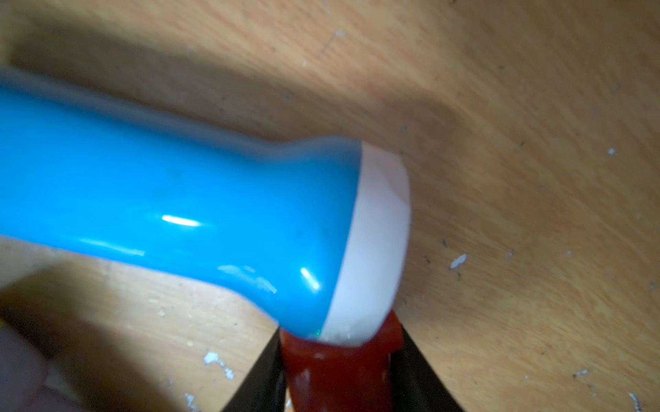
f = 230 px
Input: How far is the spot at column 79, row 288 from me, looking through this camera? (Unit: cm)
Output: 8.3 cm
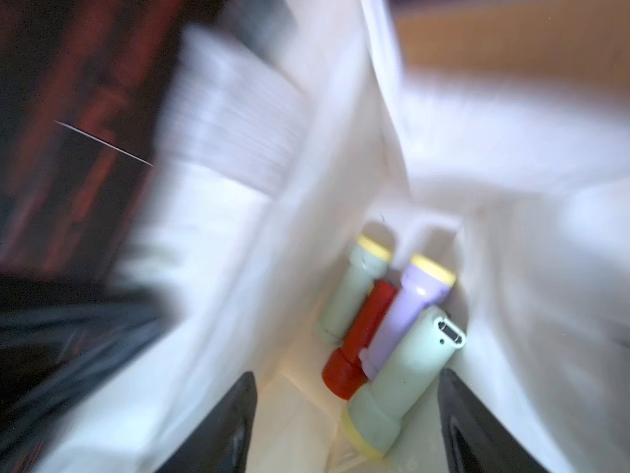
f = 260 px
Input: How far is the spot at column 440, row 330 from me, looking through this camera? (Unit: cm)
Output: 19.9 cm
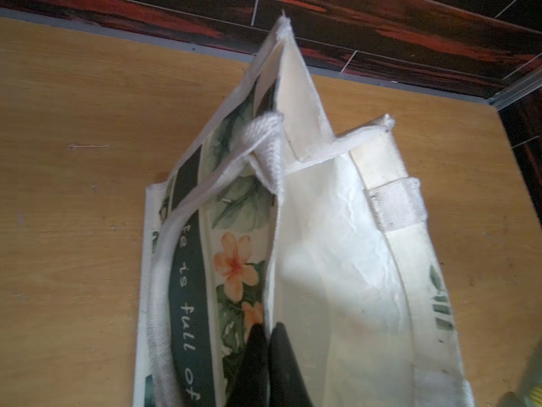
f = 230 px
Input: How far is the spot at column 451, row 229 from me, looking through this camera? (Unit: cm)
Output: 49.4 cm
